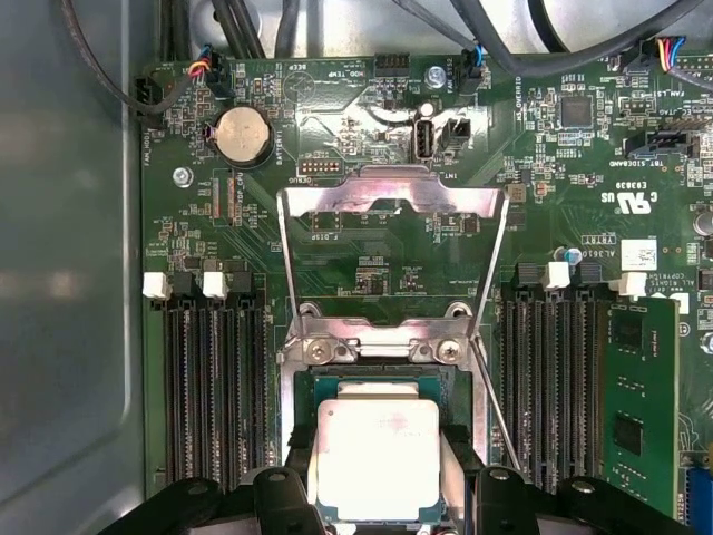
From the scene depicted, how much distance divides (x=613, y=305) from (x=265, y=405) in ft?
0.417

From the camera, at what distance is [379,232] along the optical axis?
0.535ft

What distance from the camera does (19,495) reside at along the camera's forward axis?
0.110 metres

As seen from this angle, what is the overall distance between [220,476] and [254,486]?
0.069 meters

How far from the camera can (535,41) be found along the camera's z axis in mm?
173

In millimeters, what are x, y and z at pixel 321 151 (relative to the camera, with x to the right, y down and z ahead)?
(-12, -45, 164)

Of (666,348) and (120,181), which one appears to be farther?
(120,181)

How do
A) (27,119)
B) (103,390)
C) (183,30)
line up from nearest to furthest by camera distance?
(27,119)
(103,390)
(183,30)

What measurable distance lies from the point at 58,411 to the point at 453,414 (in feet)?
0.415

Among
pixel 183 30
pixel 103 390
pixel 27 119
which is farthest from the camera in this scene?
pixel 183 30

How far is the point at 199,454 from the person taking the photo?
164 millimetres

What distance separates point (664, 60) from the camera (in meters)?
0.143

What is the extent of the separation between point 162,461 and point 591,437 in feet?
0.518

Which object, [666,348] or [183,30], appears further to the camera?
[183,30]

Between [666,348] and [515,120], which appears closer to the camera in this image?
[666,348]

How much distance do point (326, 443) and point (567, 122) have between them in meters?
0.145

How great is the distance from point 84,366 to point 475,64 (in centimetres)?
15.8

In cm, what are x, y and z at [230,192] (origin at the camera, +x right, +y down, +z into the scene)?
(-4.6, -3.0, 16.5)

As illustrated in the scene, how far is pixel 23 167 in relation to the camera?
11.2cm

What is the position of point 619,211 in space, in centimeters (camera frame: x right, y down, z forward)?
(9.8, -2.2, 16.1)

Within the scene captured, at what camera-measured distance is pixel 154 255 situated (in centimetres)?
16.5

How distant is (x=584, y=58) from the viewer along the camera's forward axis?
15.3cm

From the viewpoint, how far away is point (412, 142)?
0.155 m
